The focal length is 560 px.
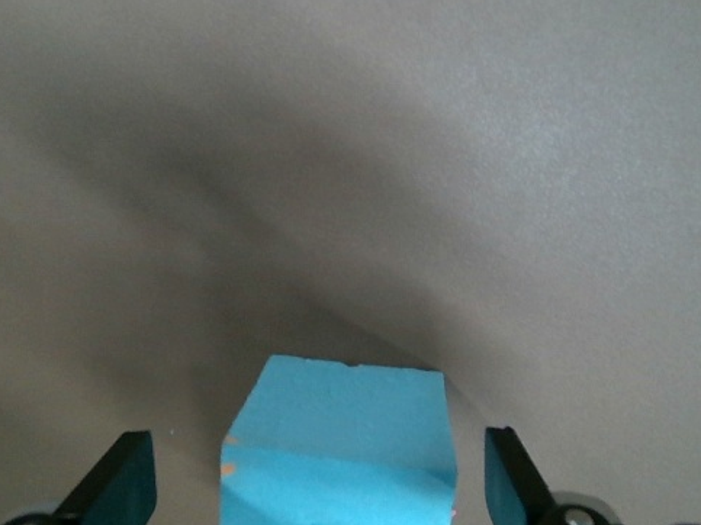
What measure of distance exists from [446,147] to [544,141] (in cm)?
3.1

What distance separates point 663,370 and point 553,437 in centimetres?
4.3

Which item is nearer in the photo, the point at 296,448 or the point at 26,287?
the point at 296,448

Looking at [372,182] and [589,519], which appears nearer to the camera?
[589,519]

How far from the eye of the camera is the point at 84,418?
210mm

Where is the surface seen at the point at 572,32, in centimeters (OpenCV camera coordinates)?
(6.7, -6.9, 16.4)

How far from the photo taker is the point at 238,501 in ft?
0.47

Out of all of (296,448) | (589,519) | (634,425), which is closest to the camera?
(589,519)

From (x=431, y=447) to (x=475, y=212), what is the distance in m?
0.07

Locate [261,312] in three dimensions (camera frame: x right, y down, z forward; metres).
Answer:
(-0.030, 0.017, 0.194)

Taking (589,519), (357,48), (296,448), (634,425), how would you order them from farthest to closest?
1. (634,425)
2. (357,48)
3. (296,448)
4. (589,519)

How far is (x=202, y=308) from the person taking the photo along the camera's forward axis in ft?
0.64

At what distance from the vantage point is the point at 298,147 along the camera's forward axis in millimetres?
180

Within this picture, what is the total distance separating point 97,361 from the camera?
0.20 meters

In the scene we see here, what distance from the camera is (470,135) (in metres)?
0.17

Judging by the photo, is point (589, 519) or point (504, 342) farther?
point (504, 342)

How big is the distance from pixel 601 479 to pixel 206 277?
153 mm

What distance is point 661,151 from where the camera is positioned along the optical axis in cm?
16.9

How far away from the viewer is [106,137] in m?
0.18

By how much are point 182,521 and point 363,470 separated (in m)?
0.11

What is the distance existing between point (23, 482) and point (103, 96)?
0.15m

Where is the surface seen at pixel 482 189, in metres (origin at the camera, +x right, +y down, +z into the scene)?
(0.042, -0.023, 0.177)

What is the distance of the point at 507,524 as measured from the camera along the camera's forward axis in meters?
0.13
